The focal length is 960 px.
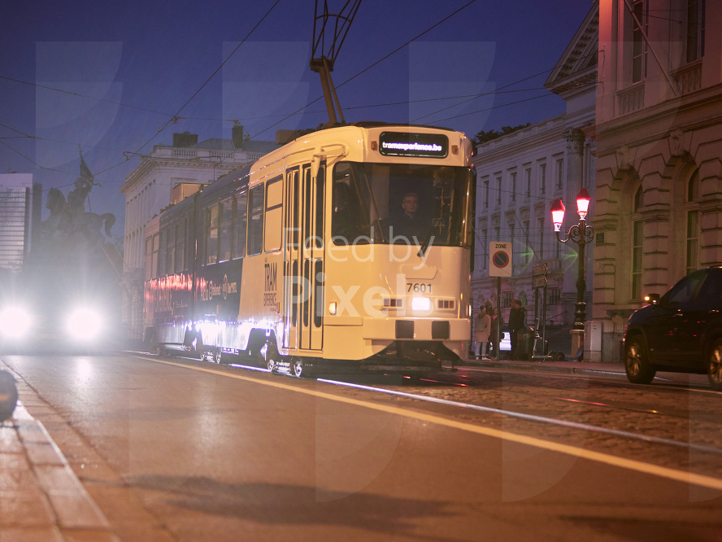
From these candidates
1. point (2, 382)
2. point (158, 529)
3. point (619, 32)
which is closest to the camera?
point (158, 529)

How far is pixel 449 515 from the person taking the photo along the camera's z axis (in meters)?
4.72

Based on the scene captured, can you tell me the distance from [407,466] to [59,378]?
899cm

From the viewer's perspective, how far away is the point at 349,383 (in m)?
13.2

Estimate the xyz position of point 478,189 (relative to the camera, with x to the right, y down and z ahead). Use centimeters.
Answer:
(757, -527, 6177)

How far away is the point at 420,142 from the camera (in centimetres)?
1321

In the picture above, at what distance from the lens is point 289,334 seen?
14.0 metres

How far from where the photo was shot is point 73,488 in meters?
5.12

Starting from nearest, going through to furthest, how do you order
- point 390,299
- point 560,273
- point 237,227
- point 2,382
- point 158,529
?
1. point 158,529
2. point 2,382
3. point 390,299
4. point 237,227
5. point 560,273

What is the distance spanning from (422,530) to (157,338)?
839 inches

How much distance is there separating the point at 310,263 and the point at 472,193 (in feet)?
8.24

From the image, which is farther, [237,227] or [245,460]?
[237,227]

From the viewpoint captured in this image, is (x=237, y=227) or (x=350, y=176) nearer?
(x=350, y=176)

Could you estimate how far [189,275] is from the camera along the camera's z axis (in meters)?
21.4

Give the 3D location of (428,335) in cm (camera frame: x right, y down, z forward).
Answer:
(90, 85, 1264)

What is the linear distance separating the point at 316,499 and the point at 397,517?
23.4 inches

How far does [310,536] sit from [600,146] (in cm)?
2642

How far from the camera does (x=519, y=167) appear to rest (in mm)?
57806

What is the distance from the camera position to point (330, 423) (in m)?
8.23

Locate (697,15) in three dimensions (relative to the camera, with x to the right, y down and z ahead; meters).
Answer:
(8.86, -6.72, 25.29)

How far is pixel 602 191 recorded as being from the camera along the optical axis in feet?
94.6

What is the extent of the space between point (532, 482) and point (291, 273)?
8858 mm

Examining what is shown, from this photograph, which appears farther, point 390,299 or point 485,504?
point 390,299
